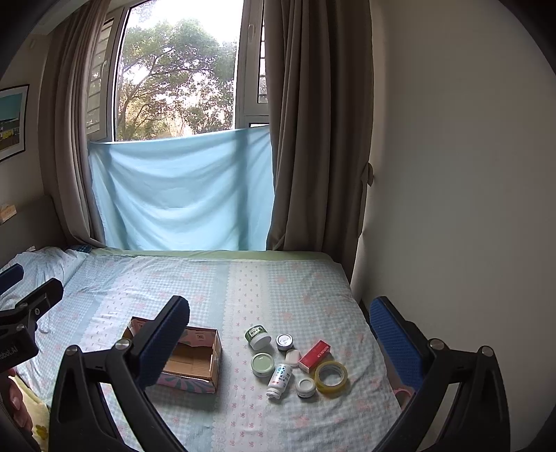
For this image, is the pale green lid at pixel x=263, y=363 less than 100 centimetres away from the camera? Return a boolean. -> True
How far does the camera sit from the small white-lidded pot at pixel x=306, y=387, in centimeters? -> 46.2 centimetres
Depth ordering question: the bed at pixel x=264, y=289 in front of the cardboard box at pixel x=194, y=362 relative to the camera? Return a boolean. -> False
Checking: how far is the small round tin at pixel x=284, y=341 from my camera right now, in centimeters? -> 60.9 centimetres
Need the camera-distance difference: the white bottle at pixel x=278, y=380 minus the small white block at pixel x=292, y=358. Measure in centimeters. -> -9.1 centimetres
